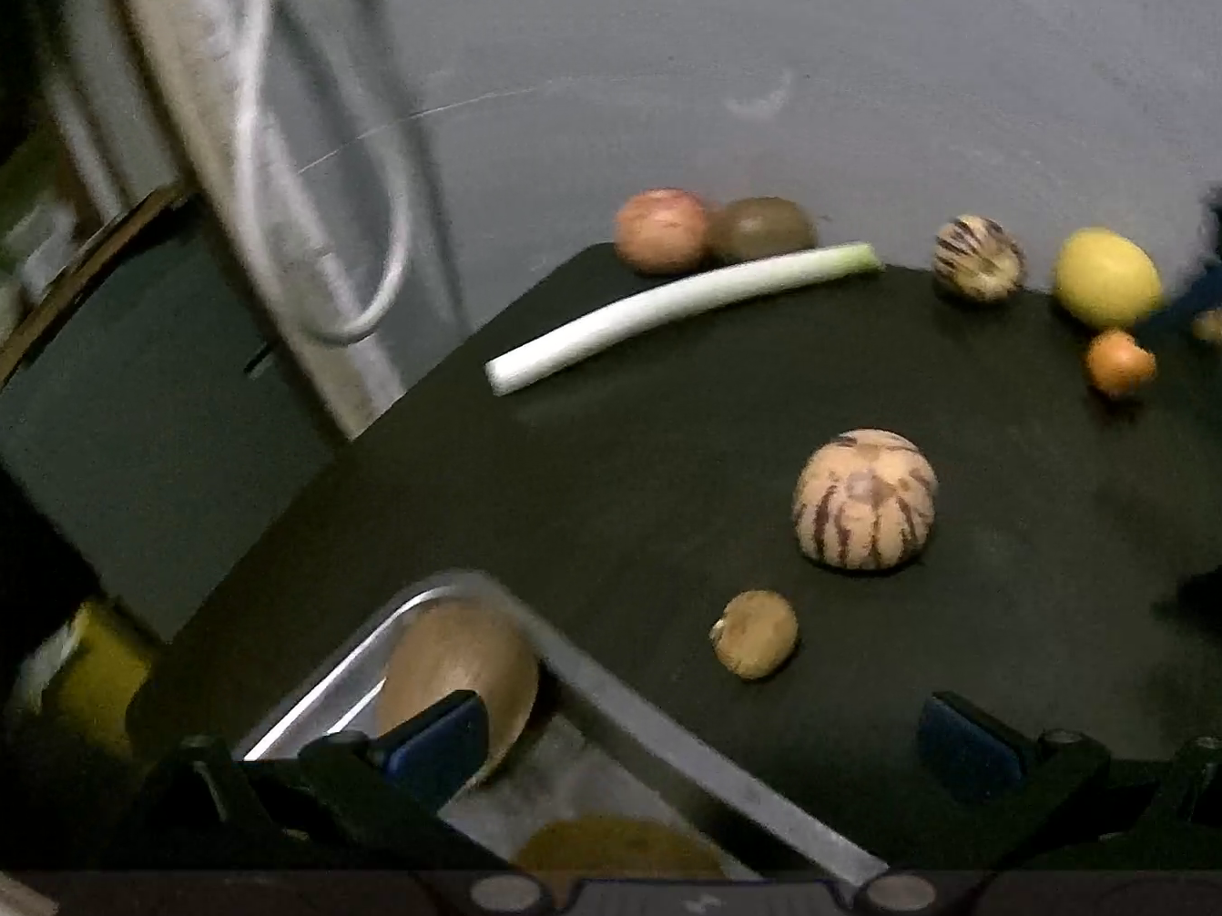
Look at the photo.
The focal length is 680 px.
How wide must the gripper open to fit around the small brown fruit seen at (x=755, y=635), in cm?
~2.6cm.
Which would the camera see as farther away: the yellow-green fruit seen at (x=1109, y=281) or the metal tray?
The yellow-green fruit.
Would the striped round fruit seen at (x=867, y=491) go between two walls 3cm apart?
Nope.
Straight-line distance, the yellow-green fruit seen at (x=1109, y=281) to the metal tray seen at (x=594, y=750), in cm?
~33.0cm.
